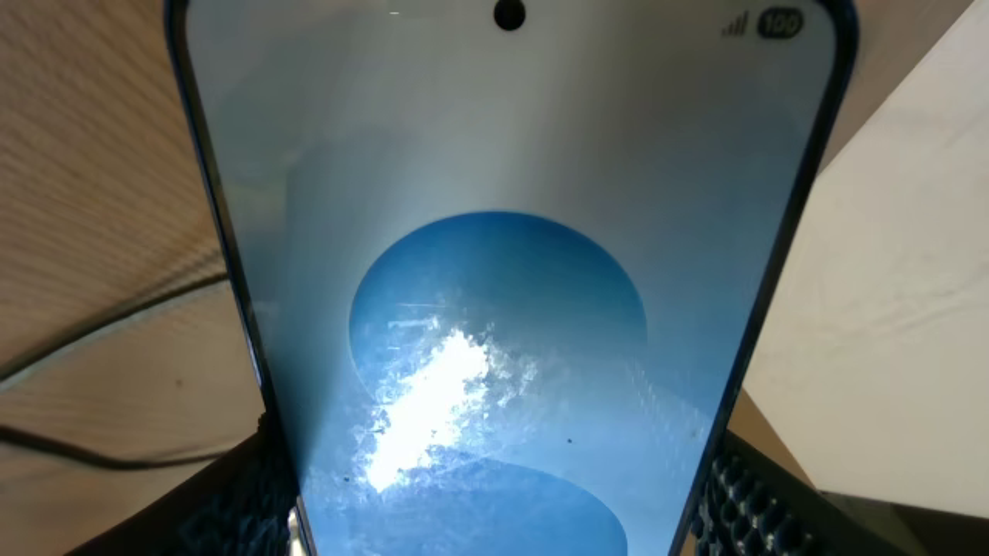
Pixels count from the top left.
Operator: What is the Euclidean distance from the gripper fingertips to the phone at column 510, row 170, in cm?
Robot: About 5.7 centimeters
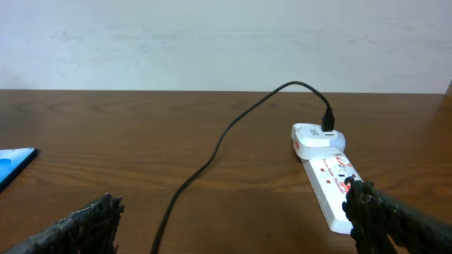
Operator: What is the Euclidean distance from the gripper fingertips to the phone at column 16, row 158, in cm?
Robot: About 43.1 centimeters
